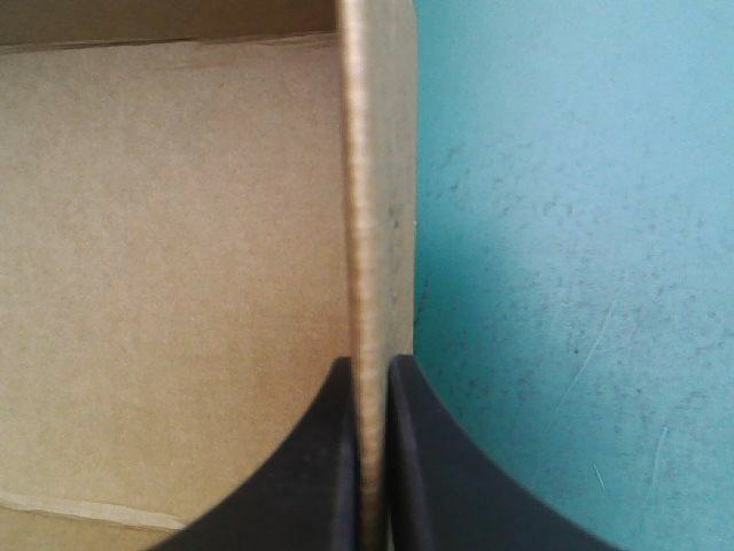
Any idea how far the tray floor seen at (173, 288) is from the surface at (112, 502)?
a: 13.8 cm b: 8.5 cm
b
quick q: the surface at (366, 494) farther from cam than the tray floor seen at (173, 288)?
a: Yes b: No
b
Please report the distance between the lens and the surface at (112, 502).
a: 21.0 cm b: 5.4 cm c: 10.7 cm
a
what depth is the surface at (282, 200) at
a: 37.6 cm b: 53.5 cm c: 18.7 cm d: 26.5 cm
c
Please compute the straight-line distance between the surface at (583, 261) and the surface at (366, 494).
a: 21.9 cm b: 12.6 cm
a
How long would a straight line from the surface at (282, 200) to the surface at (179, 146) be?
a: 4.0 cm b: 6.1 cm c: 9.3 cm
a
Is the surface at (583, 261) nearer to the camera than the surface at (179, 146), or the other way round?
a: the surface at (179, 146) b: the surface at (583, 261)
a
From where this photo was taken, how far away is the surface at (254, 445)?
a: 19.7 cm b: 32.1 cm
a
